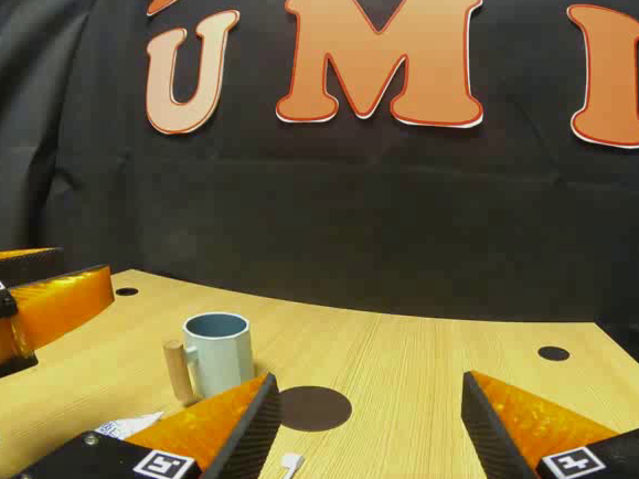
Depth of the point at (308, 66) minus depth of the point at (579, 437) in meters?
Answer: 0.503 m
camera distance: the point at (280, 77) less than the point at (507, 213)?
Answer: no
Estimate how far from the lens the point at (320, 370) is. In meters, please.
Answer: 0.416 m
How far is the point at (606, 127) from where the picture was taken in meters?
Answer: 0.395 m
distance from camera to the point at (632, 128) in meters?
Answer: 0.373 m
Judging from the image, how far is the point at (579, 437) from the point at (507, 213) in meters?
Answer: 0.507 m
